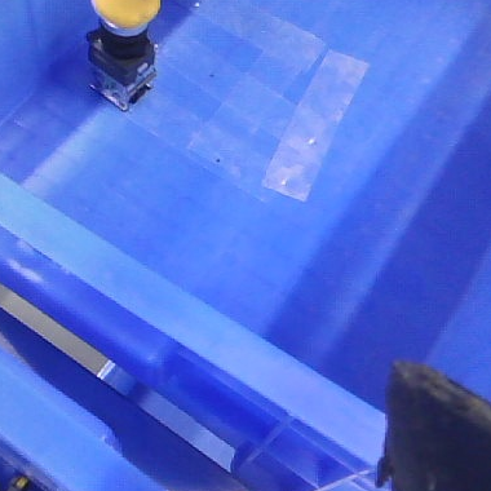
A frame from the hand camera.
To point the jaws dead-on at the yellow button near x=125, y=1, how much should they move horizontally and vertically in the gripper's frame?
The gripper should go 13 mm left and 84 mm up.
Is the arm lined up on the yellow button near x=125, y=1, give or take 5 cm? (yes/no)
No.
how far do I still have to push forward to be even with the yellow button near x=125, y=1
279 mm or so.
